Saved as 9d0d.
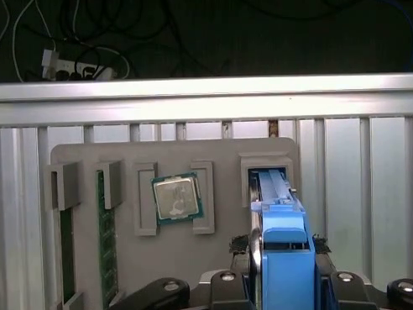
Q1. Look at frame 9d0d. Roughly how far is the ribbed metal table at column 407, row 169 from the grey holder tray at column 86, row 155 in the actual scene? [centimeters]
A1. 27.3 cm

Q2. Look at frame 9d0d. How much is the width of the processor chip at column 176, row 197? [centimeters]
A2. 3.6 cm

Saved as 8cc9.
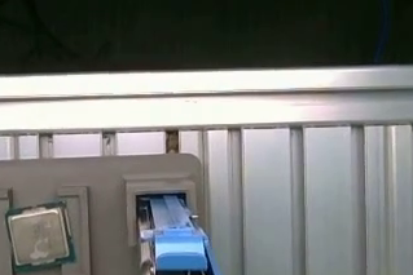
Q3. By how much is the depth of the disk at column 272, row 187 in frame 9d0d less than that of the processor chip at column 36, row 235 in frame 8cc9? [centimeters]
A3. 10.9 cm

